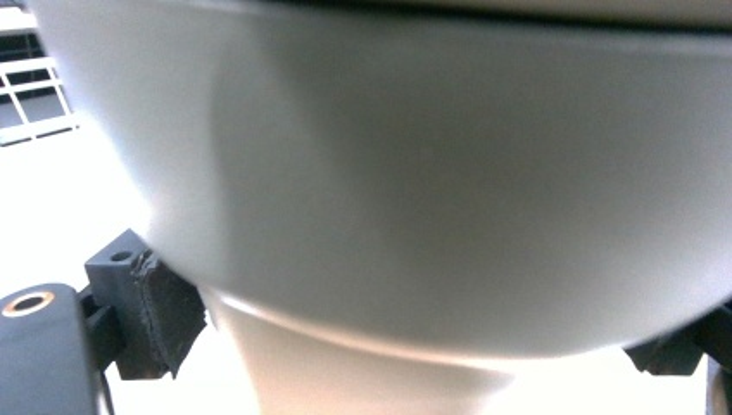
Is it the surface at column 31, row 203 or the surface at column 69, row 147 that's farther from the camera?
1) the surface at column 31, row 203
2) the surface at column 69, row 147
2
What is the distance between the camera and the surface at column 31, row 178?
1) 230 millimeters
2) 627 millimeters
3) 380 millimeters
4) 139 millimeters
1
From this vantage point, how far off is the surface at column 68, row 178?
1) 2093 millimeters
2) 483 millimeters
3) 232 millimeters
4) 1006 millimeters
3
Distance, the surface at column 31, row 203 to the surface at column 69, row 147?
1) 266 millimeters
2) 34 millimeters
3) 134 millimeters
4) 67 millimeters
4
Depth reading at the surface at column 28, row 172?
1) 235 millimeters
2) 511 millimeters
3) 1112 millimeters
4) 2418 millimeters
1
